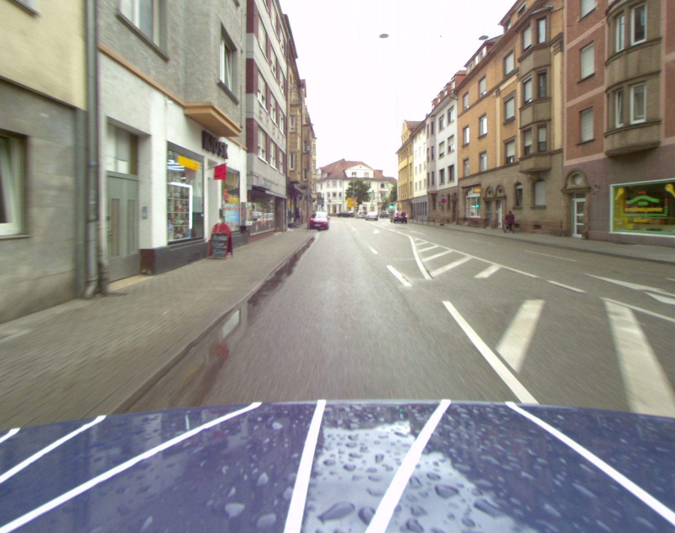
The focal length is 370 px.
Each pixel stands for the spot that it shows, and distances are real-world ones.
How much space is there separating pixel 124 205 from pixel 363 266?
6.79 m

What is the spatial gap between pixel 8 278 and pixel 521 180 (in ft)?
91.2

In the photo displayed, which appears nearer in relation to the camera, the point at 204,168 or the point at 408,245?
the point at 204,168

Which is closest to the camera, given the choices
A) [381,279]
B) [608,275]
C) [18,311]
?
[18,311]

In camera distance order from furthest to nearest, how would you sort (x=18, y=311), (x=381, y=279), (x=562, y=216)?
(x=562, y=216)
(x=381, y=279)
(x=18, y=311)

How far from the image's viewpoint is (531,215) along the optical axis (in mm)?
24784

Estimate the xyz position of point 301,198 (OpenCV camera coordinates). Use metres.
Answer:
(-3.74, -6.96, 36.70)

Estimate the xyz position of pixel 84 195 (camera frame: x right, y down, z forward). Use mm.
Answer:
(-4127, -1147, 5715)

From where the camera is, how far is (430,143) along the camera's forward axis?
154 feet

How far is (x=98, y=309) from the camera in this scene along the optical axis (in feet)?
19.9

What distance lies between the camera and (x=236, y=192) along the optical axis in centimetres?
1526

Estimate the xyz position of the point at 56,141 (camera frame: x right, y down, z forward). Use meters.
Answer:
(-4.30, -1.89, 5.22)

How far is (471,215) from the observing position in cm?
3725

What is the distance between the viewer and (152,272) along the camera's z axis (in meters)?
8.12

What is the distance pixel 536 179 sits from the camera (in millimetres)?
23193

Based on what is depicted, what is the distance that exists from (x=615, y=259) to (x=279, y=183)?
17490mm

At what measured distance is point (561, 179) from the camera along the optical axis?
2112cm

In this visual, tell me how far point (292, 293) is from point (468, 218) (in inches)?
1312

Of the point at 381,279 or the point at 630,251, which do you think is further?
the point at 630,251

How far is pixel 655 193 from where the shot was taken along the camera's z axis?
61.3ft

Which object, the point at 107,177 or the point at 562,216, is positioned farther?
the point at 562,216

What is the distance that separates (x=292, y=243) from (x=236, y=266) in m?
7.73

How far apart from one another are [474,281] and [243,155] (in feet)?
36.7
